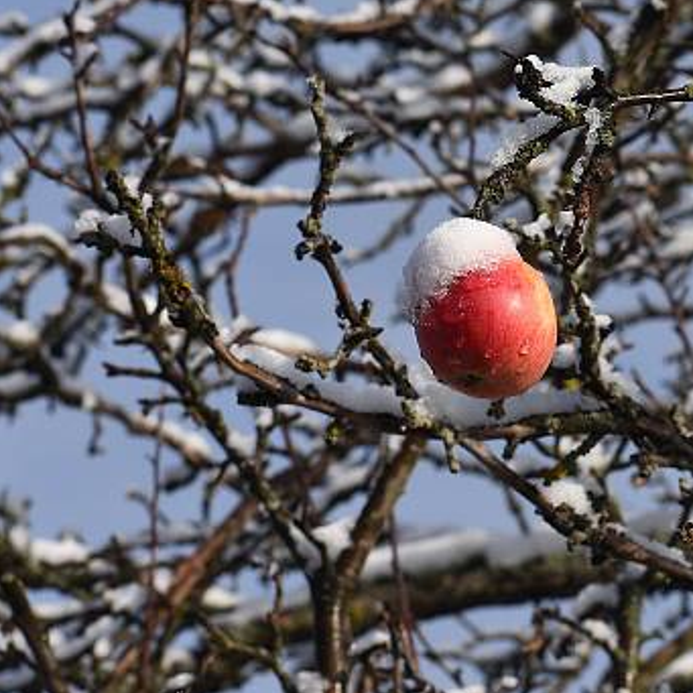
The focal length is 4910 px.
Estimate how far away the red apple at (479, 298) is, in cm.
190.2
